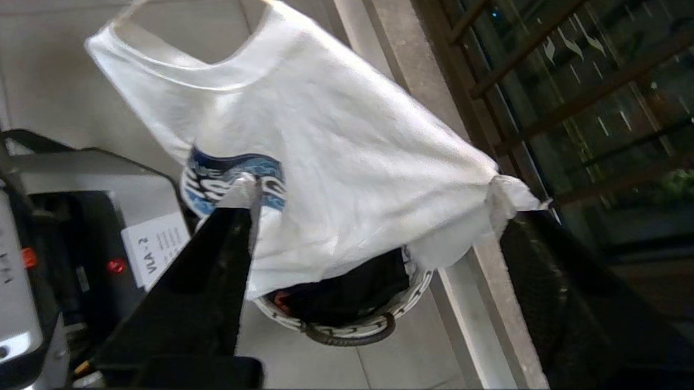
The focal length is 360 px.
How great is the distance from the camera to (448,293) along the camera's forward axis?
0.83 metres

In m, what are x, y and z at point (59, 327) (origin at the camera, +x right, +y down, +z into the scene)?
(-0.333, 0.154, 0.412)

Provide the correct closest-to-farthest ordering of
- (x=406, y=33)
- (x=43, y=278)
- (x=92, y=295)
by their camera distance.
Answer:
(x=43, y=278), (x=92, y=295), (x=406, y=33)

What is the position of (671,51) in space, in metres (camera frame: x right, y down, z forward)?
(0.396, -0.175, 0.437)

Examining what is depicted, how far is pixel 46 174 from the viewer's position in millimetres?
611

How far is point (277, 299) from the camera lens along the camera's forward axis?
0.59 meters

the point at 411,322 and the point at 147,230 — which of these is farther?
the point at 411,322

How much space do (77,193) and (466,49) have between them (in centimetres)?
79.5

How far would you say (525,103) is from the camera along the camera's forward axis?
2.164ft

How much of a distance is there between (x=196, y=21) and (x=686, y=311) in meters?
1.20

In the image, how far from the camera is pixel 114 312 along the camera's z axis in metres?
0.58

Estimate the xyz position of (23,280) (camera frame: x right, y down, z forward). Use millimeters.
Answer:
(-349, 92, 384)

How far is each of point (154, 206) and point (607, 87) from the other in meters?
0.74

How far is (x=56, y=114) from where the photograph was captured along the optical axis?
85.3 cm

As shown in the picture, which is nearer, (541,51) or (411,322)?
(541,51)

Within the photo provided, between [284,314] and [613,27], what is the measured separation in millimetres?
619

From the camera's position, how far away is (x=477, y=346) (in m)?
0.81

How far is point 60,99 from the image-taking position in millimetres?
859

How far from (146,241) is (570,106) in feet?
2.40

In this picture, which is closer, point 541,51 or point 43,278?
point 43,278

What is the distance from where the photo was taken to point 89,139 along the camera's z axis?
857mm

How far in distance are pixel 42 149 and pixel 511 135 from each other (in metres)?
0.90

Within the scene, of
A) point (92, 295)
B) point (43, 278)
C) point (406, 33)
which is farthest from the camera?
point (406, 33)
